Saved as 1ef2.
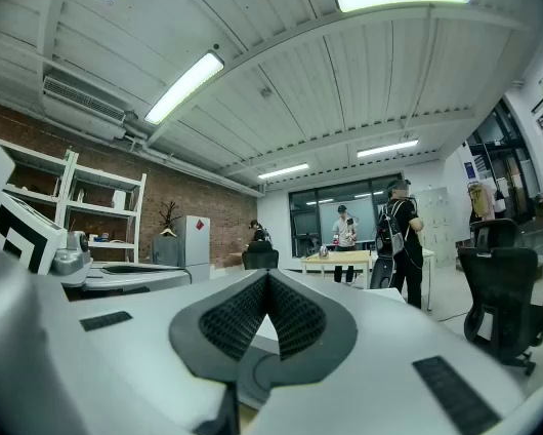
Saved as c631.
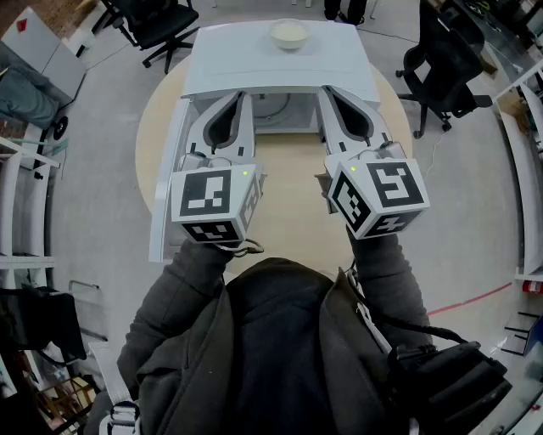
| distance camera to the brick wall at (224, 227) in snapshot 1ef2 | 3.96 meters |
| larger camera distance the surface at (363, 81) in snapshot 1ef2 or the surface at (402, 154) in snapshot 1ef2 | The surface at (402, 154) in snapshot 1ef2 |
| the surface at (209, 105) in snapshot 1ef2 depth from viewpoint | 1.70 meters |
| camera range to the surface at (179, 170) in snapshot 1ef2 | 2.77 meters |
